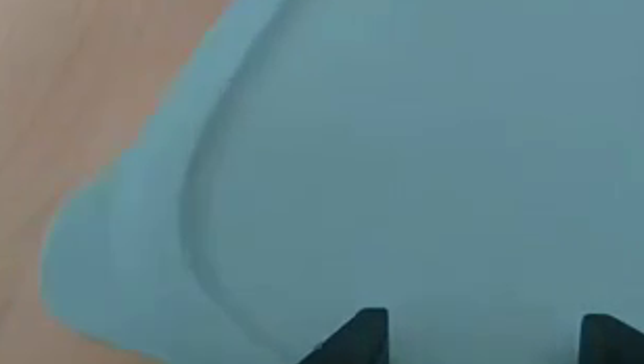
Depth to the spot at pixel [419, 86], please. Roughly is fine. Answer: 15 centimetres
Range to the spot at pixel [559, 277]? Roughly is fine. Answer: 13 centimetres
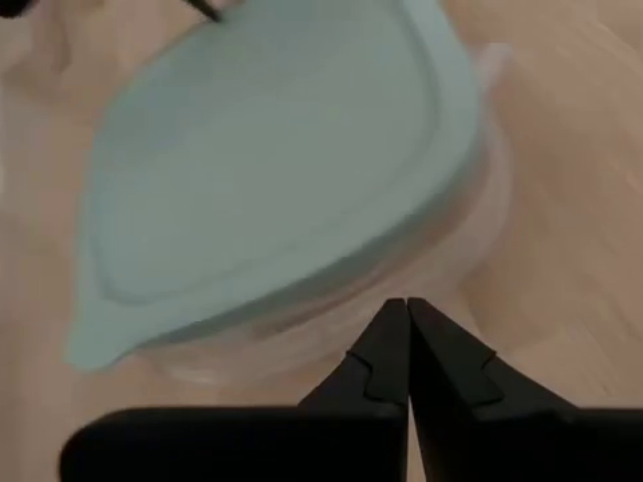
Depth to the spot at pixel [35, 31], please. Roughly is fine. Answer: 44 centimetres
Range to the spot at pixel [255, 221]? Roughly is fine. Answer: 17 centimetres
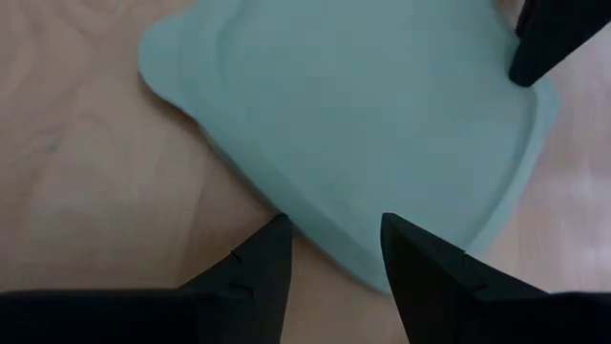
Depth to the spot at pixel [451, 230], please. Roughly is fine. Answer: 14 centimetres
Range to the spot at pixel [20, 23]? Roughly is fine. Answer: 9 centimetres
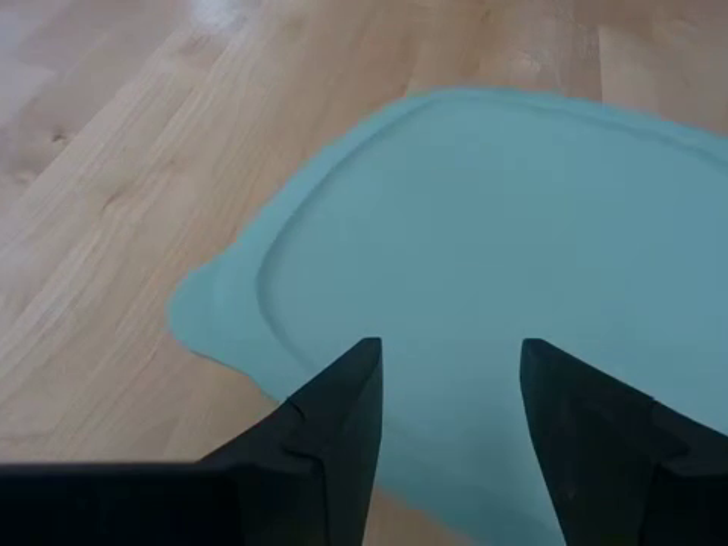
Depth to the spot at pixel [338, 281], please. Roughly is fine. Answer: 23 centimetres
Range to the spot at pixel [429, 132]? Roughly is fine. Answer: 29 centimetres
